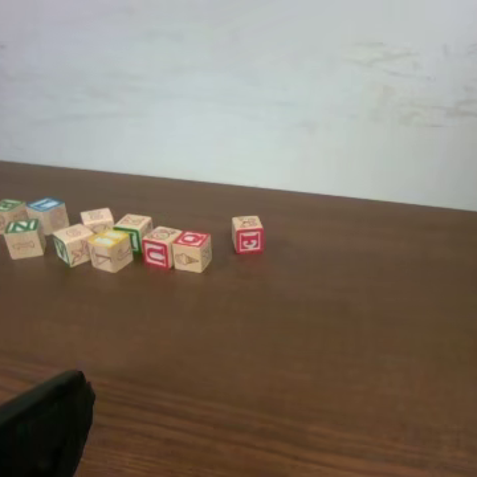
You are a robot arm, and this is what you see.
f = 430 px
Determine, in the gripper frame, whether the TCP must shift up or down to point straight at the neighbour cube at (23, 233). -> down
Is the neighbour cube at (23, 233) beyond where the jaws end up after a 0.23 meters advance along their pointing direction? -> yes
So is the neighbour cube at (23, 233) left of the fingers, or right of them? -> left
